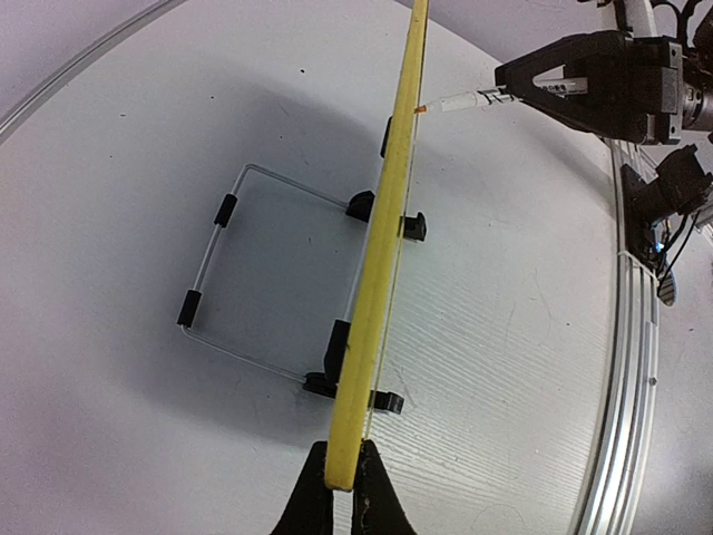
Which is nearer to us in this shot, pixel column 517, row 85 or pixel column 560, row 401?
pixel column 517, row 85
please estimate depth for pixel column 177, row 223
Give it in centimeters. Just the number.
29.2
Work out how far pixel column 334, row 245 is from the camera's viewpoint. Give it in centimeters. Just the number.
32.4
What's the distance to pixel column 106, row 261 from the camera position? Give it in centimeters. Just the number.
26.2
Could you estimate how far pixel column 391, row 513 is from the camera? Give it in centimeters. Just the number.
6.0
